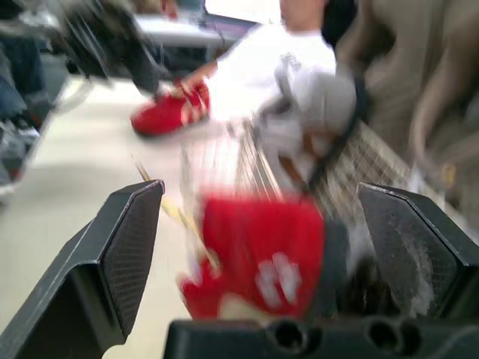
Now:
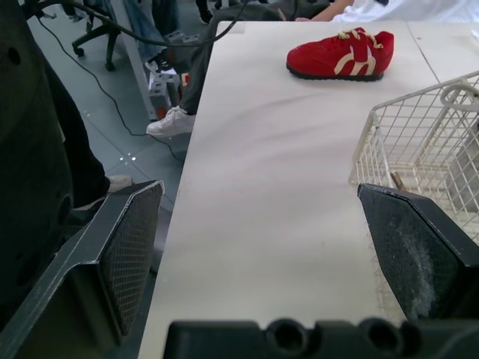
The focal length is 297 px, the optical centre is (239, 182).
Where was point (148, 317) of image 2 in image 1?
out of view
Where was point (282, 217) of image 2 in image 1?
hidden
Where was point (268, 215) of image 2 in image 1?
hidden
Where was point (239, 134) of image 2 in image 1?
[73, 182]
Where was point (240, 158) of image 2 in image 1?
[70, 204]
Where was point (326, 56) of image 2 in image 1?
[168, 115]
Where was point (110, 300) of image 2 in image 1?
on the gripper
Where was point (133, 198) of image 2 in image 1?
on the gripper
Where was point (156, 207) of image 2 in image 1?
on the gripper
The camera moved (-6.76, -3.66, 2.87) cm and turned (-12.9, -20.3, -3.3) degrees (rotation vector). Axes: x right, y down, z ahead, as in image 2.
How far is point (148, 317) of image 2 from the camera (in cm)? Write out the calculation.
Match in image 1: out of view, so can't triangulate
Depth by eye ≈ 24.8 cm
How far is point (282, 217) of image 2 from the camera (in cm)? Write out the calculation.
Match in image 1: hidden, so can't triangulate
Depth by eye ≈ 30.8 cm
